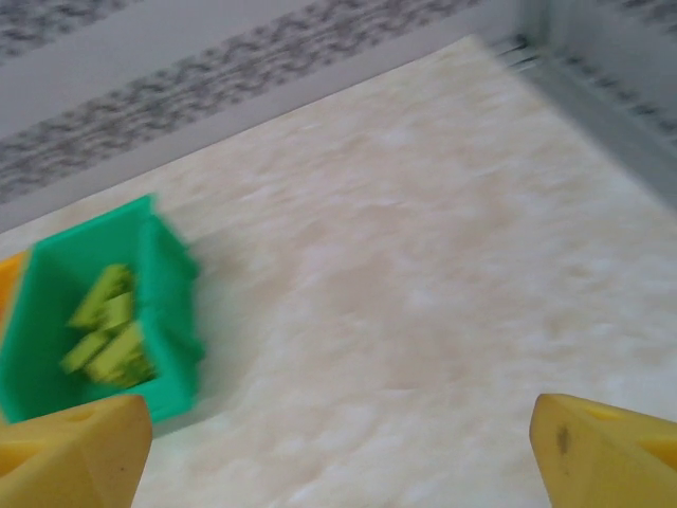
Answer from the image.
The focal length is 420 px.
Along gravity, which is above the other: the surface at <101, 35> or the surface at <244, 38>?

The surface at <101, 35> is higher.

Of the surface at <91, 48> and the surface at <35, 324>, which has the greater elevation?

The surface at <91, 48> is higher.

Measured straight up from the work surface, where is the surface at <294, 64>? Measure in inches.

Its height is 2.0 inches.

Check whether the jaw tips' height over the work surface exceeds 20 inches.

No.

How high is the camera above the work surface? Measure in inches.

It's 10.5 inches up.

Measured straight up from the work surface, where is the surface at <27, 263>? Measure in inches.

Its height is 3.2 inches.

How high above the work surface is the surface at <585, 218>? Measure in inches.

Its height is 0.0 inches.

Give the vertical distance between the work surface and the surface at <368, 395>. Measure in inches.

Its height is 0.0 inches.

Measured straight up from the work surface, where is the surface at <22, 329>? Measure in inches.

Its height is 2.9 inches.

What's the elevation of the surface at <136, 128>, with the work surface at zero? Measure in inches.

Its height is 2.2 inches.

